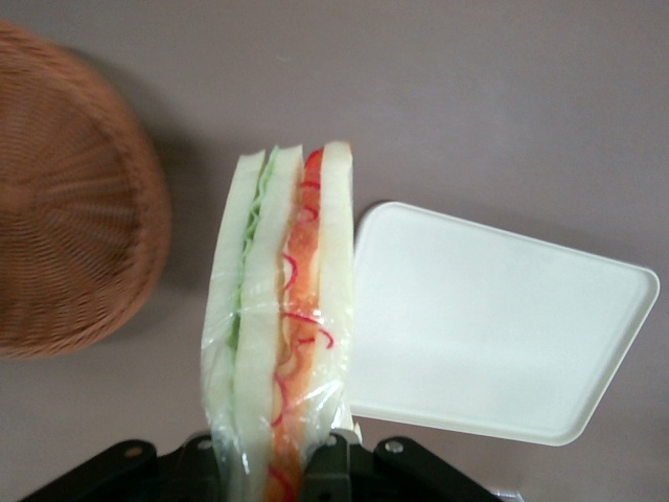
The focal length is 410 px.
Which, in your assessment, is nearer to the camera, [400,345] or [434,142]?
[434,142]

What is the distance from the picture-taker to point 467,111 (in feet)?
1.332

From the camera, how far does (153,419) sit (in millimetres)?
488

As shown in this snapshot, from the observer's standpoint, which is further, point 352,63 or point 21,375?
point 21,375

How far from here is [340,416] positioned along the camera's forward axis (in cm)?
12.5

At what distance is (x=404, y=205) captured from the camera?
42.8cm

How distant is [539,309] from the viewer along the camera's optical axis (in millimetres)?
486

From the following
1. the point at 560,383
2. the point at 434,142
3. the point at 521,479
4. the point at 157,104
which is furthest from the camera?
the point at 521,479

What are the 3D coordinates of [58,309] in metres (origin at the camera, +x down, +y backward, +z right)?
(0.054, -0.408, -0.283)

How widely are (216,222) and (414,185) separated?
20.9 centimetres

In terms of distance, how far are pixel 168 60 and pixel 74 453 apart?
468 millimetres

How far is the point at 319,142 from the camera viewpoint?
40.3 cm

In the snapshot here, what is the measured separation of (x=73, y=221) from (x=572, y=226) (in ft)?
1.723

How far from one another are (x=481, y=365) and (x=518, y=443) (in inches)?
5.82

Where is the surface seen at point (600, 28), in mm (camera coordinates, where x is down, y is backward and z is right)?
(-221, -392, 256)

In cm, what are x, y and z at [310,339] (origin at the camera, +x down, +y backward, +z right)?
(2.4, -11.6, -0.8)

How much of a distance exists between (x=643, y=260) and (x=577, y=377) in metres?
0.167

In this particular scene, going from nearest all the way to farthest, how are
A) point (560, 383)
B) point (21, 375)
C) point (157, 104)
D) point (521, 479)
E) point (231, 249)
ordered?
point (231, 249) → point (157, 104) → point (21, 375) → point (560, 383) → point (521, 479)

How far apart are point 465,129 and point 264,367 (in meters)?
0.371

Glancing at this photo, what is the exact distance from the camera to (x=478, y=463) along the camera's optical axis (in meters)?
0.557

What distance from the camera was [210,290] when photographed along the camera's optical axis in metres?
0.129

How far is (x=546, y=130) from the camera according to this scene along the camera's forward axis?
16.49 inches

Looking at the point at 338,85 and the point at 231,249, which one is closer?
the point at 231,249
